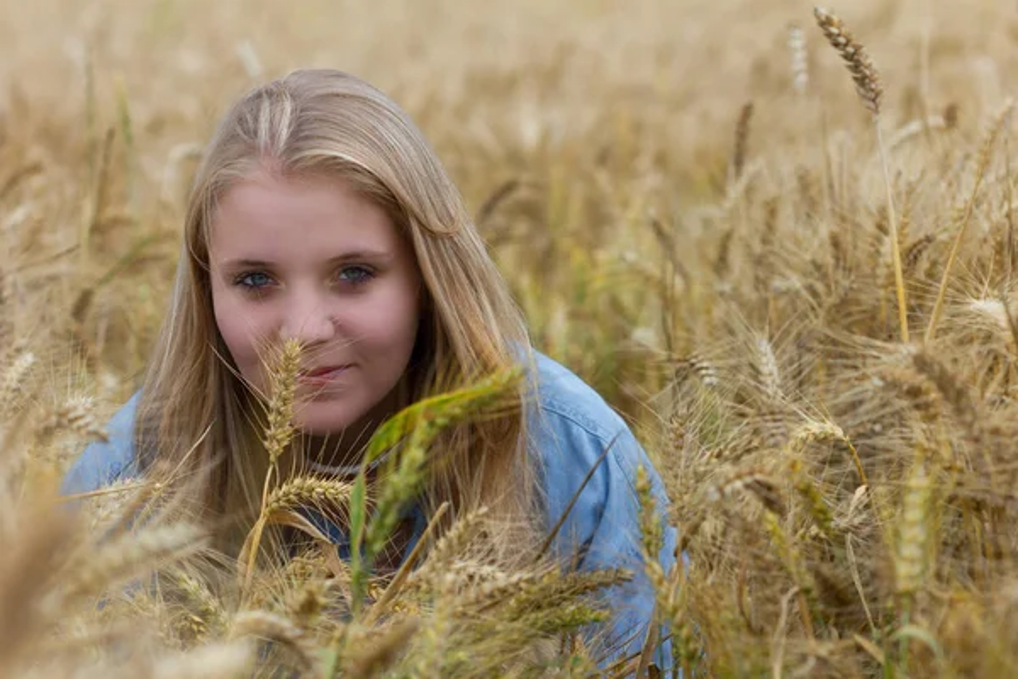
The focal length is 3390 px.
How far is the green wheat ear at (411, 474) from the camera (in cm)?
170.1
